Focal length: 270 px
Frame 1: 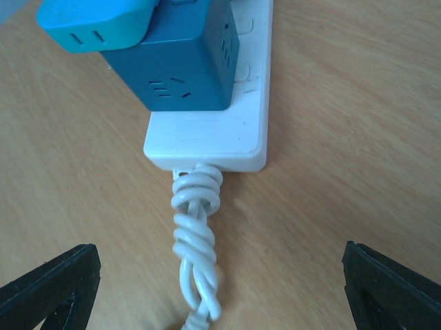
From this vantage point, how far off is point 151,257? ~18.0 cm
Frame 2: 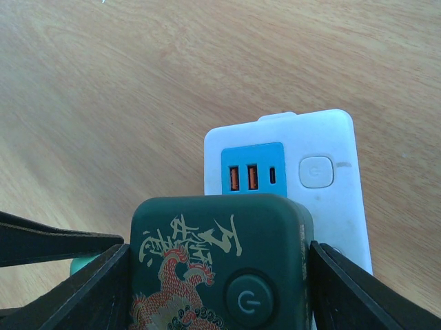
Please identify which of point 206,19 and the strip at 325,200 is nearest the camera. the strip at 325,200
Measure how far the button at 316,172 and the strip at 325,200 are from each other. ~1.3 cm
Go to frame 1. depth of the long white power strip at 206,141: ~16.6 cm
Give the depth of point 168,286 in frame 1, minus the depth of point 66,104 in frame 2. -8.2 cm
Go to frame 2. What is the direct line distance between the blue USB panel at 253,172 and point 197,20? ~14.3 cm
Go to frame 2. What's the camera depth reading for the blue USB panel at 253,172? ~14.0 cm
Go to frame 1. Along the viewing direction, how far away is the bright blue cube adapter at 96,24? ~11.4 cm
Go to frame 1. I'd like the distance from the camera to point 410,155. ~16.2 cm
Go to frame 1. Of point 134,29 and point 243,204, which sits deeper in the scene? point 243,204
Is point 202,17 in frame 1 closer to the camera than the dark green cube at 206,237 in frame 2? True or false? false
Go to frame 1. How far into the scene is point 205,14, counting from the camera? ~12.2 cm
